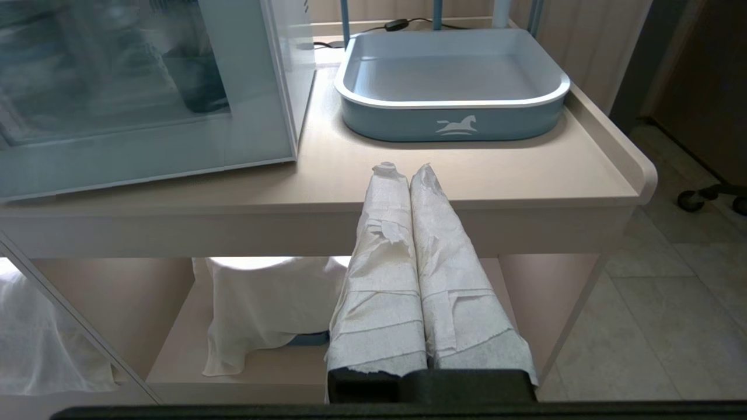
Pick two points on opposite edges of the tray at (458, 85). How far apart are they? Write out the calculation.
True size: about 33.4 cm
Endpoints: (337, 89), (569, 82)
Size in the image = sqrt((569 - 337)^2 + (89 - 82)^2) = 232 px
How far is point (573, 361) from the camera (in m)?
1.21
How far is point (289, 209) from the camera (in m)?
0.46
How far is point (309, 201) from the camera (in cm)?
45.3
